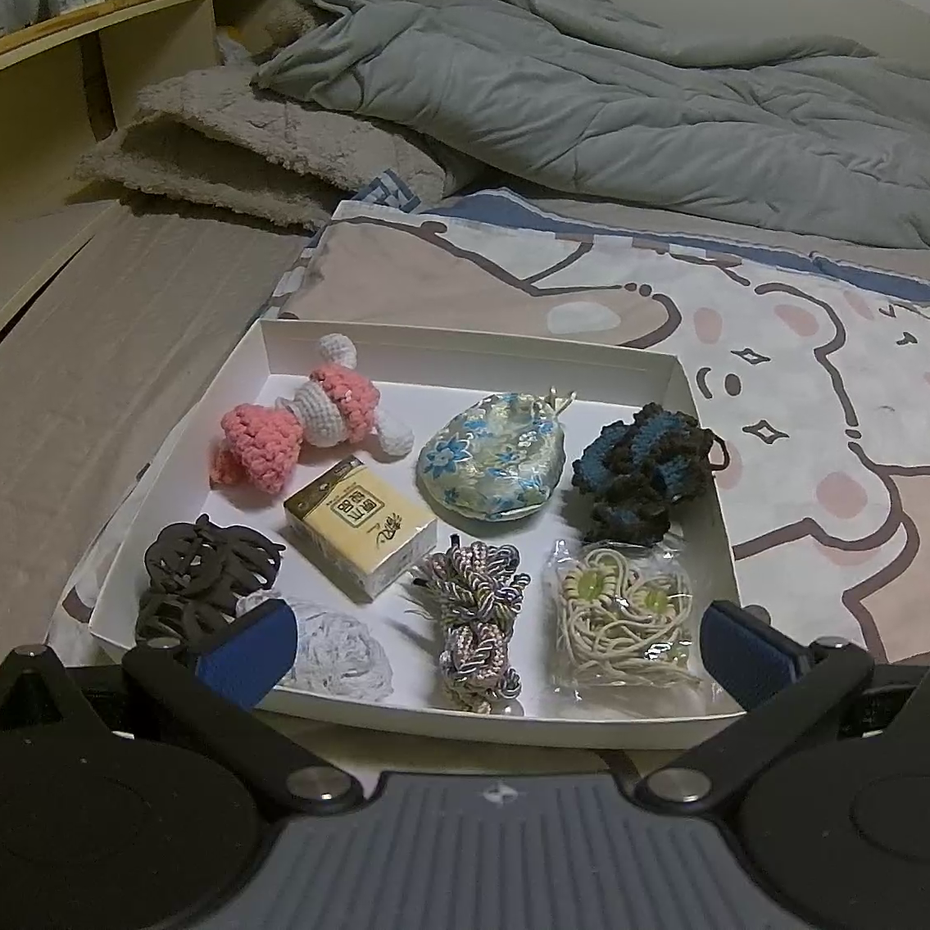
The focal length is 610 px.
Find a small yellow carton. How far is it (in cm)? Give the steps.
Pixel: (360, 524)
Edge pixels: (327, 560), (393, 487)
Span in the image = √((393 - 327)² + (560 - 487)²) = 98 px
Physical span ≈ 5.4 cm
Depth = focal length × physical span / span in the image = 610 × 5.4 / 98 = 33.6 cm
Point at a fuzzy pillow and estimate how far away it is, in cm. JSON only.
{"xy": [238, 135], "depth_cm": 57.3}
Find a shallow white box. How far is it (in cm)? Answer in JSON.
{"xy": [467, 350], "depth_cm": 42.5}
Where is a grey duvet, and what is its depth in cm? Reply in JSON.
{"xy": [664, 102], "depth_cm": 70.4}
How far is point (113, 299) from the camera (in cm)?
52.6
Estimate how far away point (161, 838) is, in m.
0.045
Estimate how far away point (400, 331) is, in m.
0.419
